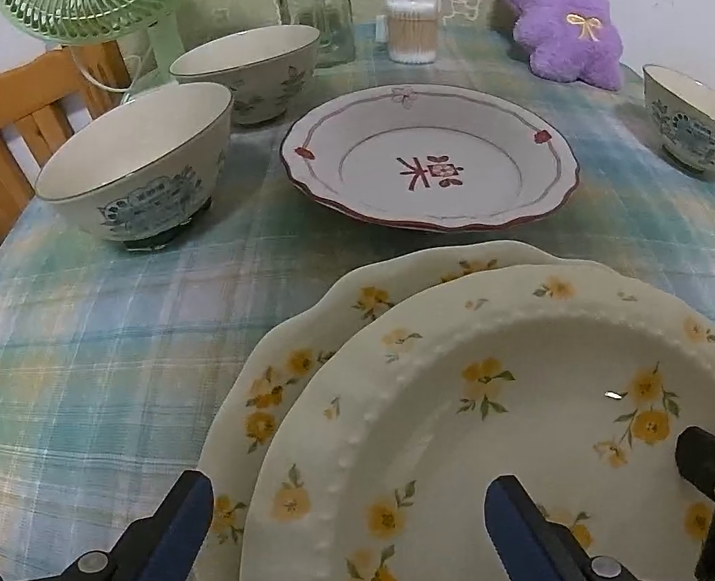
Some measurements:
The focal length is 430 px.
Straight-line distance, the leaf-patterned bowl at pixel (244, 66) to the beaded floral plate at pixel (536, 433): 279mm.
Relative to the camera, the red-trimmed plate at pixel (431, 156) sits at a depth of 272mm.
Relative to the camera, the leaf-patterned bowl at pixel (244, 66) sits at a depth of 259mm.
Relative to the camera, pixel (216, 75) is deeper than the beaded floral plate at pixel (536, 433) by 124mm.
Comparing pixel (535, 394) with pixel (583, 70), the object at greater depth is pixel (583, 70).
